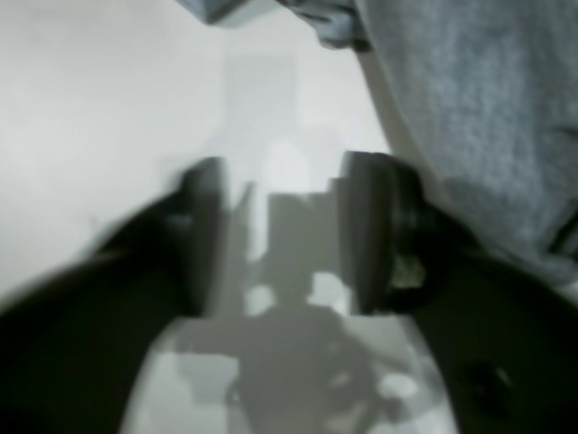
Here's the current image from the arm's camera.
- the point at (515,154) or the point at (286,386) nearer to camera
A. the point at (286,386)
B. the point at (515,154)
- B. the point at (515,154)
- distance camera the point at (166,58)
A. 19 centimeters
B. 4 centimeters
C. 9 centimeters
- A. 19 centimeters
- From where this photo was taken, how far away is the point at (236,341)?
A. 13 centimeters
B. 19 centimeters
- B. 19 centimeters
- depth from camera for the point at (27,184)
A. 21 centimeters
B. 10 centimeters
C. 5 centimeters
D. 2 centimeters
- A. 21 centimeters
